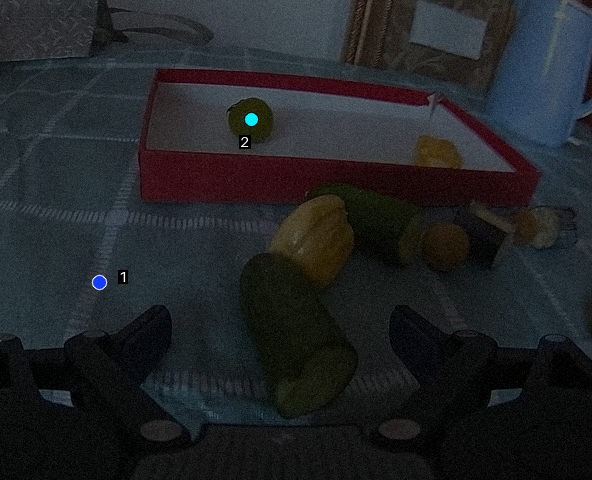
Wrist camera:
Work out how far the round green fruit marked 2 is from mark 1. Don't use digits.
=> Seventeen centimetres
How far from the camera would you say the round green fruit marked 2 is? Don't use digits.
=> Twenty-nine centimetres
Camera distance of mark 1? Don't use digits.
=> Seventeen centimetres
